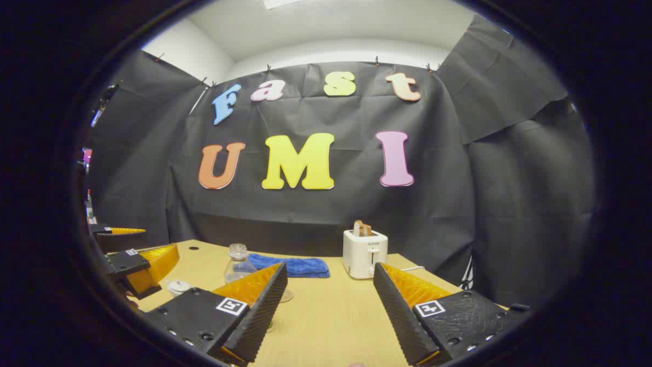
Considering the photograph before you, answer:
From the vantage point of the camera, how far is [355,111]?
882 millimetres

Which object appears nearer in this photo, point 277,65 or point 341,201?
point 341,201

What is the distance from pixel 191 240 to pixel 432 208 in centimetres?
135.6

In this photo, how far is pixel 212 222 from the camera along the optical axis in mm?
797

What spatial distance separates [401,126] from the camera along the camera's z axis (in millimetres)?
815

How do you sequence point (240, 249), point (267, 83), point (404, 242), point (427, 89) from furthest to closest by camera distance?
point (267, 83) > point (427, 89) > point (404, 242) > point (240, 249)

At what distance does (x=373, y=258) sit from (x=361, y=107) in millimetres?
853

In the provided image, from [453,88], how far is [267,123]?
1.209 m

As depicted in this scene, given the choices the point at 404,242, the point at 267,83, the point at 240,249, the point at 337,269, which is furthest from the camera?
the point at 267,83

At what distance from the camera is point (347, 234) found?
1.993 feet

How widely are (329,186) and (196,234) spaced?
0.880 m

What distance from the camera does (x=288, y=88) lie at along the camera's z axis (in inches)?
38.28

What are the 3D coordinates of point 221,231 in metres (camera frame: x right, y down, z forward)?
(-0.573, 0.288, 0.788)

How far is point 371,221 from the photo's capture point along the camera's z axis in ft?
2.432

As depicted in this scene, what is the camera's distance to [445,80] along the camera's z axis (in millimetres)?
794

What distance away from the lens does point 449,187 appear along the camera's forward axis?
2.313ft

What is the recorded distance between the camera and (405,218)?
2.388 ft

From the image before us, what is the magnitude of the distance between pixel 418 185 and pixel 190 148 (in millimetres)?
1452

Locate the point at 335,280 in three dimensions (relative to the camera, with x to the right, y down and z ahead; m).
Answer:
(0.027, 0.365, 0.495)

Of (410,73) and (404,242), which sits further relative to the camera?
(410,73)

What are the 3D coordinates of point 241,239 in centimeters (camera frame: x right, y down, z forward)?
(-43.7, 31.9, 77.9)

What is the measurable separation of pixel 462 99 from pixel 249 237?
148.8 cm

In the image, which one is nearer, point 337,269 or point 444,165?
point 337,269
